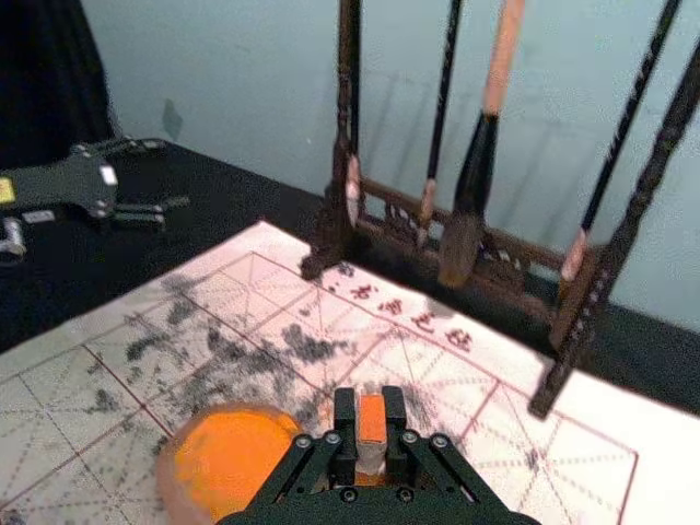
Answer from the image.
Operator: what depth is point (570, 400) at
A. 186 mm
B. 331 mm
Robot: B
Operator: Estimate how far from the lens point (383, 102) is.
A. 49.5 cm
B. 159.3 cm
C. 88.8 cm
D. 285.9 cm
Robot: A
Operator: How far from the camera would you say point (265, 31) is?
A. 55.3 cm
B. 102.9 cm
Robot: A
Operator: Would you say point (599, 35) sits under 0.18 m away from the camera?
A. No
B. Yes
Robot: A
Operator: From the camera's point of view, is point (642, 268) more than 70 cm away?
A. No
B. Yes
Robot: A
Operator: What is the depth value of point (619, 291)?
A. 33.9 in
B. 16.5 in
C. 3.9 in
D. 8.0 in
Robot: B
